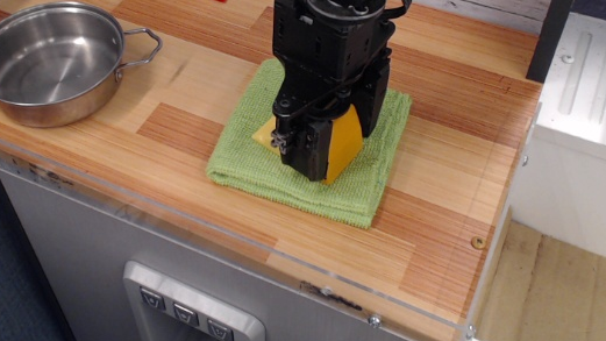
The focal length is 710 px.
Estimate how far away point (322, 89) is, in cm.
36.4
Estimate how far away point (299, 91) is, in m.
0.362
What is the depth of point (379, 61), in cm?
40.5
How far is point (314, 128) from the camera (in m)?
0.363
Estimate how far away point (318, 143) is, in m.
0.369
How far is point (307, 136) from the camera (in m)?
0.369
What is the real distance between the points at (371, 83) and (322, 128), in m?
0.055
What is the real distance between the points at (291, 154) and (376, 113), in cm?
5.9
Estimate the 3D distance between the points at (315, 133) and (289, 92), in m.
0.025
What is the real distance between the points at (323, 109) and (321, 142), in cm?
1.9
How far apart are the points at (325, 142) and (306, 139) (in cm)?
1.2
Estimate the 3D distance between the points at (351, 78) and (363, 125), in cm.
6.6
